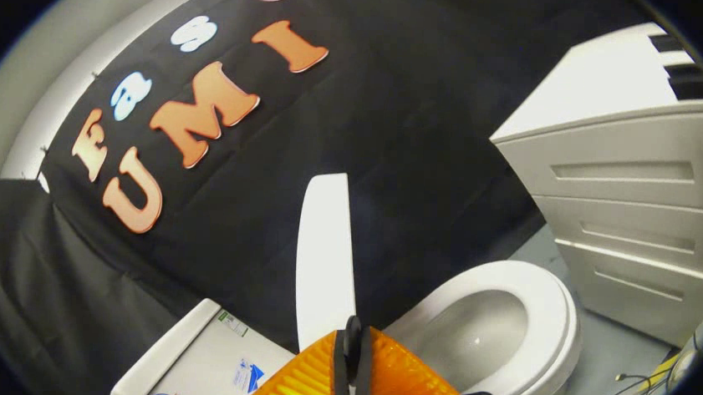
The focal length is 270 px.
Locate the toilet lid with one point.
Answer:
(325, 260)

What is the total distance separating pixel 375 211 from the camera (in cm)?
91.8

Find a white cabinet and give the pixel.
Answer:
(637,194)

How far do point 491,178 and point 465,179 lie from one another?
122mm

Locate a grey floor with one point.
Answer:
(603, 352)

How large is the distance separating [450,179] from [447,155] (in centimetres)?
10.0

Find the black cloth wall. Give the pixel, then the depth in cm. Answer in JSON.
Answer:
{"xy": [410, 101], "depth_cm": 87.6}

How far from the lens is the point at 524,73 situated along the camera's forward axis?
88.7 cm

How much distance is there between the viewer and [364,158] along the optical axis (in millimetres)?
890

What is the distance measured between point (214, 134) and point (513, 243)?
4.155 feet

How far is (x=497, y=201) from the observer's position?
3.192ft

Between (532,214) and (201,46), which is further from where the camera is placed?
(532,214)

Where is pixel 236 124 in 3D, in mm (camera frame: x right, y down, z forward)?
(-389, -294, 847)

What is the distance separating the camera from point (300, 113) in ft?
2.820

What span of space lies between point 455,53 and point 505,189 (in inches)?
25.16

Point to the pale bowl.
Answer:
(477, 336)

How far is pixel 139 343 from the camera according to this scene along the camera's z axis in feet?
2.397

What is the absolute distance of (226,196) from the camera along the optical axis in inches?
34.73

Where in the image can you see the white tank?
[185, 369]

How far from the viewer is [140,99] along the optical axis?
789 millimetres

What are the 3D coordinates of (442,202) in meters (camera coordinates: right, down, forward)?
(0.326, 0.017, 0.945)
